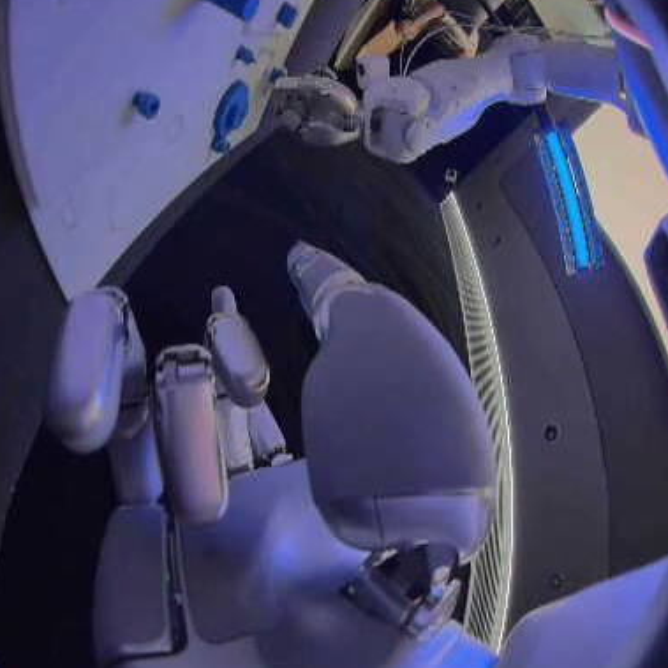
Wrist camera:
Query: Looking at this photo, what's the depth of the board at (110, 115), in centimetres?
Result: About 7.1 centimetres.
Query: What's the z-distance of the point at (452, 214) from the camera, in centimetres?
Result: About 253.9 centimetres.
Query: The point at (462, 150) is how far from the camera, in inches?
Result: About 96.0 inches.
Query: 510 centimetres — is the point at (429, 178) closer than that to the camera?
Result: Yes.
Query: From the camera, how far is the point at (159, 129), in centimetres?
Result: About 12.9 centimetres.
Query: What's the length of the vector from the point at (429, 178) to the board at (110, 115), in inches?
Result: About 124.6 inches.
